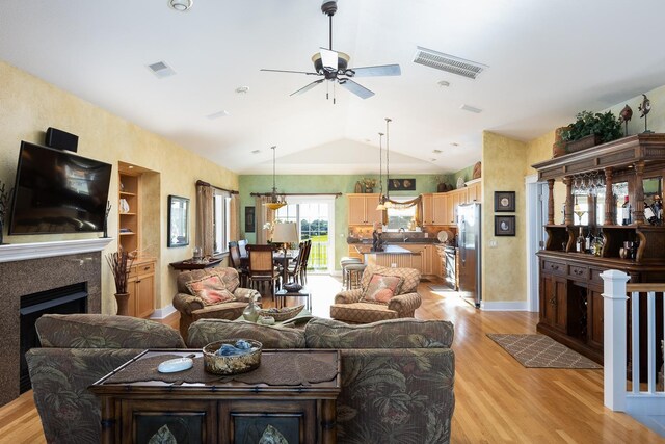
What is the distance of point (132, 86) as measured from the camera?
428cm

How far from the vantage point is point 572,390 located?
3.53 meters

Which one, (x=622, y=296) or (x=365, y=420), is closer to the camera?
(x=365, y=420)

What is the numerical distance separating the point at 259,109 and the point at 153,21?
2922mm

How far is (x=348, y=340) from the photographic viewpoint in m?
2.21

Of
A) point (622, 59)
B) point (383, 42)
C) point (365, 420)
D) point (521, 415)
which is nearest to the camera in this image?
point (365, 420)

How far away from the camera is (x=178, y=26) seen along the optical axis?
3.37m

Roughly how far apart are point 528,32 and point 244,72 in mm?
2948

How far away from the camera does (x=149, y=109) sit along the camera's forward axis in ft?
16.4

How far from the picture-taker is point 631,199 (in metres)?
4.19

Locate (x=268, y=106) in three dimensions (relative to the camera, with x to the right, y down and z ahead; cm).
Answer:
(-97, -175, 609)

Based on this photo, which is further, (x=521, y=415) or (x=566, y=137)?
(x=566, y=137)

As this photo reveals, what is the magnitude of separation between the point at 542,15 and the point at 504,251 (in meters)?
4.29

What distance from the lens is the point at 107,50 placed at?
11.4 feet

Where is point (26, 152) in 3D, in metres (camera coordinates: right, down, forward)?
(-2.48, -0.56, 3.25)

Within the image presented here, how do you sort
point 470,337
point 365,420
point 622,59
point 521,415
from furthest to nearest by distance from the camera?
1. point 470,337
2. point 622,59
3. point 521,415
4. point 365,420

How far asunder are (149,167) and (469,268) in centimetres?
559

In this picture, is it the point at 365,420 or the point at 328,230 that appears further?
the point at 328,230

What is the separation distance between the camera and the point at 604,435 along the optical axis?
2.78m

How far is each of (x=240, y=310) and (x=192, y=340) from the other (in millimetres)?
2502

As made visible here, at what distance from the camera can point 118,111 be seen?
15.8ft

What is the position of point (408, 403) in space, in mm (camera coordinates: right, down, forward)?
(407, 969, 2137)

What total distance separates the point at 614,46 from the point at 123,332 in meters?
4.34
